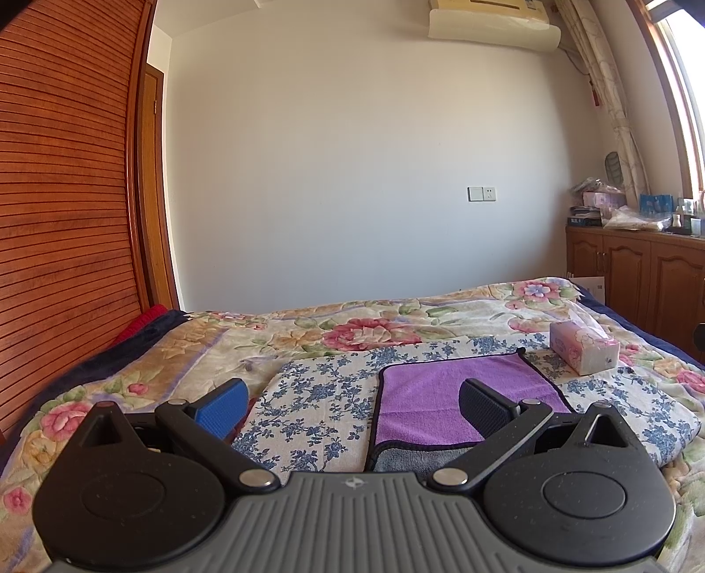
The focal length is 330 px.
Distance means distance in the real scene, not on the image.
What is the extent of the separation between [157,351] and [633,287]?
1861 millimetres

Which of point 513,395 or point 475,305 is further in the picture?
point 475,305

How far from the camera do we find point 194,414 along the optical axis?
0.10 metres

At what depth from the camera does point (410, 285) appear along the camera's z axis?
1836mm

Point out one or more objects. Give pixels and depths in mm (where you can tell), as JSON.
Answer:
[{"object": "blue-flowered cloth", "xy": [322, 397], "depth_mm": 526}, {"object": "slatted wooden wardrobe", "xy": [66, 199]}, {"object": "purple towel", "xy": [445, 397], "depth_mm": 470}]

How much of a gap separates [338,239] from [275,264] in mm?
385

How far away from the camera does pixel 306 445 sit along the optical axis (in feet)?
1.28

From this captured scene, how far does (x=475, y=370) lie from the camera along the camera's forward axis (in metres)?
0.55

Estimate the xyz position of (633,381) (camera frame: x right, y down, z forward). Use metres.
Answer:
(0.466, 0.127, 0.391)

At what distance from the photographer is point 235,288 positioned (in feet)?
6.16

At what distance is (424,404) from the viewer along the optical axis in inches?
18.02

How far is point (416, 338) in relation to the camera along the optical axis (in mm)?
809

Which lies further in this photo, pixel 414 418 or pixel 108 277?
pixel 108 277

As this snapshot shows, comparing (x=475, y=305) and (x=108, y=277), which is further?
(x=475, y=305)

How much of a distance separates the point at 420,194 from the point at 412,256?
349 mm

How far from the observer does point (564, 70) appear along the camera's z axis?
4.684 feet

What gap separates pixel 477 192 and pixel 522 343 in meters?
1.31

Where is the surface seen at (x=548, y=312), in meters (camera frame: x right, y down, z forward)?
(0.581, 0.021, 0.869)
